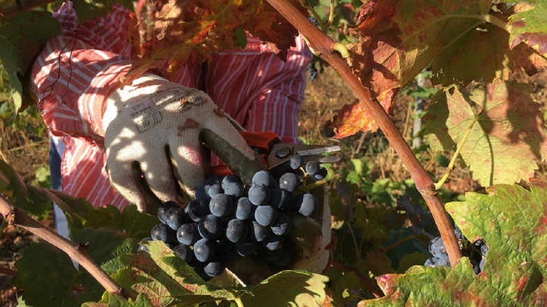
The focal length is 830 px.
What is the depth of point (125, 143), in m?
0.618
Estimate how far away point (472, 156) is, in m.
0.556
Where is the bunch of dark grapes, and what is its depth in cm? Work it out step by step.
Pixel: (239, 218)
Opposite edges: (137, 248), (325, 175)
Span in pixels = √((325 − 137)² + (248 − 175)²) = 202 px
Actual span ≈ 13.3 cm
Distance from the camera = focal length × actual span / span in pixels = 830 × 13.3 / 202 = 54.6 cm
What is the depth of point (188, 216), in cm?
56.0
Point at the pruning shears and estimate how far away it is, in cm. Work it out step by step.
Pixel: (281, 150)
Opposite edges: (212, 167), (339, 149)
Span in pixels = √((339 − 212)² + (167 − 149)²) = 128 px
Actual span ≈ 9.6 cm
Distance from the camera = focal length × actual span / span in pixels = 830 × 9.6 / 128 = 62.2 cm
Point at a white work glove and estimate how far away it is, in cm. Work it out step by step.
Pixel: (166, 140)
Opposite edges: (105, 135), (253, 150)
Span in pixels = √((253 − 105)² + (150 − 135)²) = 149 px
Actual span ≈ 11.1 cm
Distance from the camera = focal length × actual span / span in pixels = 830 × 11.1 / 149 = 61.8 cm
